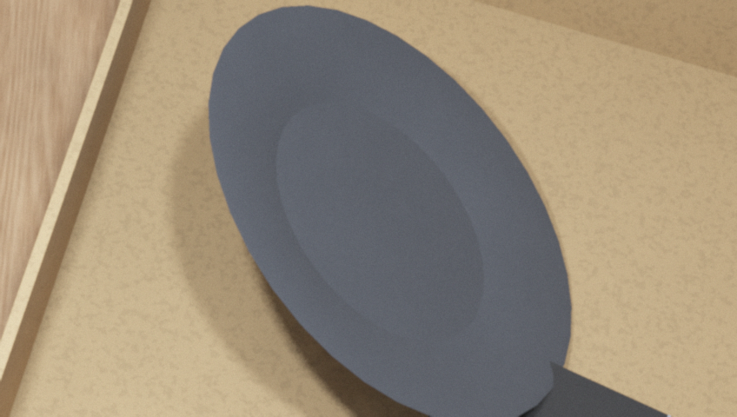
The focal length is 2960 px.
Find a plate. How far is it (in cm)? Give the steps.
Location: (389, 214)
Endpoints: (241, 26), (538, 401)
Size in the image = √((538 − 241)² + (401 − 26)²) = 478 px
True size ≈ 23.1 cm
Depth = focal length × true size / size in the image = 2960 × 23.1 / 478 = 143.0 cm
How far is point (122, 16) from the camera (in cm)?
139.2
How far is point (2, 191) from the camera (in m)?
1.464
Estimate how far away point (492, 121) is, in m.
1.525
